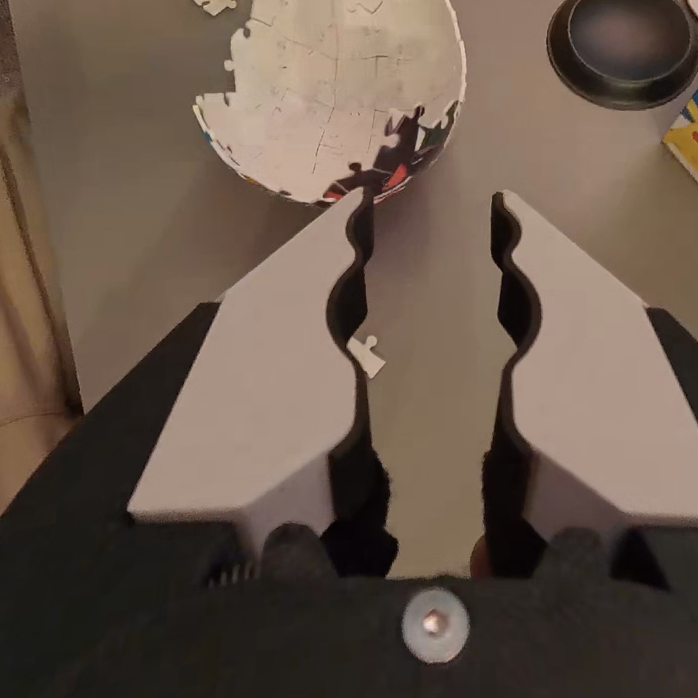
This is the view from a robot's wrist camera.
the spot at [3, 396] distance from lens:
332 mm
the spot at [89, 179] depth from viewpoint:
332 mm
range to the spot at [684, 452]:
67 mm
